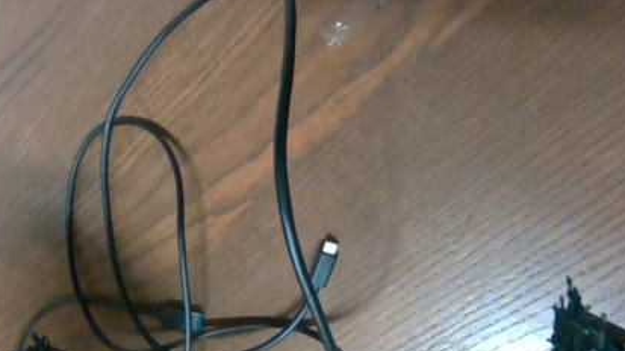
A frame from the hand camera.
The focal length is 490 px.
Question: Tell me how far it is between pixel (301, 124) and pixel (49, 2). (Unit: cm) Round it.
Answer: 23 centimetres

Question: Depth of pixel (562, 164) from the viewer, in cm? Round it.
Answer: 24 centimetres

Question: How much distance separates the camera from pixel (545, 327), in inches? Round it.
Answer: 10 inches

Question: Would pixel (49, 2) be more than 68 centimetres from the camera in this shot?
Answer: no

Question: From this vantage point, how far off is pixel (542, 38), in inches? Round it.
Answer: 10 inches

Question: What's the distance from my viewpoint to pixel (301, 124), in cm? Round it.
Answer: 29 centimetres

